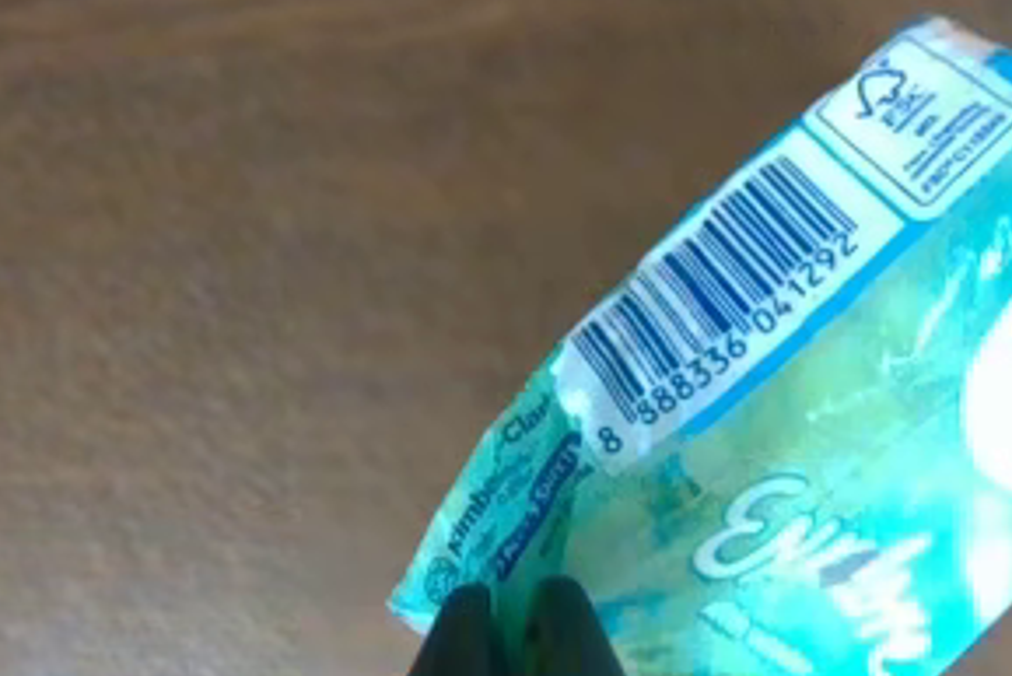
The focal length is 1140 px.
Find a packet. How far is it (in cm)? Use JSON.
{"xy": [842, 418], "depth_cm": 9.4}
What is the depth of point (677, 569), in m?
0.10
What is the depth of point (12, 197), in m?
0.18
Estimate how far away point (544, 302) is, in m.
0.15
